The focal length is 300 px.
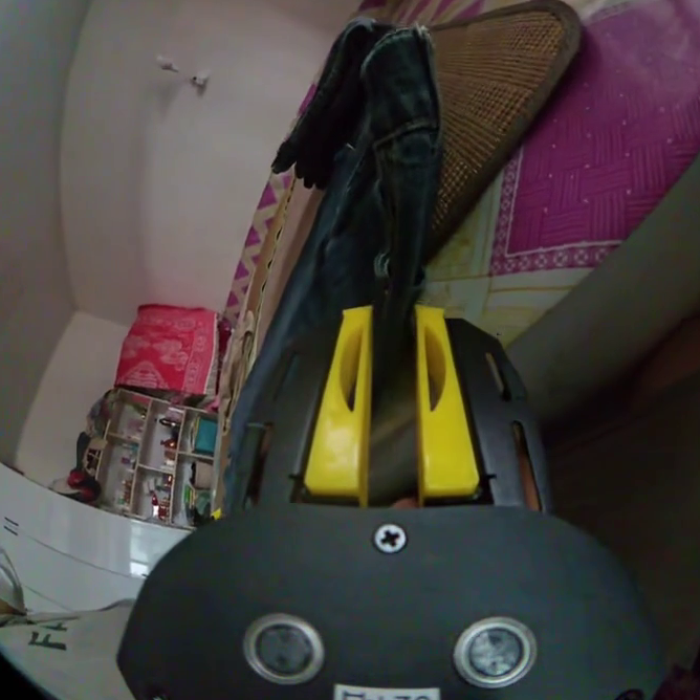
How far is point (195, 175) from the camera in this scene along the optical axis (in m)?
2.288

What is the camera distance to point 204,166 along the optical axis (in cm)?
222.6

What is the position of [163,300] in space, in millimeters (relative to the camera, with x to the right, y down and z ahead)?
(-2417, -558, 3484)

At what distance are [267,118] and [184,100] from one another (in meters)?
0.754

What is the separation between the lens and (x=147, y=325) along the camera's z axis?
3.406 metres

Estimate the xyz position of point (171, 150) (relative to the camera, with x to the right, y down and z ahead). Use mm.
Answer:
(-1675, -1662, 2050)

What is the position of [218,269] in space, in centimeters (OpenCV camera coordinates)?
(-153.0, -86.4, 321.7)

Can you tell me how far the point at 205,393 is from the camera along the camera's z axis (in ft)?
10.974

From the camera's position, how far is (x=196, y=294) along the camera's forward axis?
11.459 ft

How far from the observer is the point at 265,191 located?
96.99 inches

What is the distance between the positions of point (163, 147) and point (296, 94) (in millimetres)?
1274

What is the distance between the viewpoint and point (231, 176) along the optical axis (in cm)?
234.5

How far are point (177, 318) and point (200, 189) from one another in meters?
1.747

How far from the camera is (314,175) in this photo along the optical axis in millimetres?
676

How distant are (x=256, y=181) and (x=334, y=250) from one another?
8.295 feet

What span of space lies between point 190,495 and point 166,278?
2497 millimetres

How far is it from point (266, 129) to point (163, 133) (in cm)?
95.1

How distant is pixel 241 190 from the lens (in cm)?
247.3
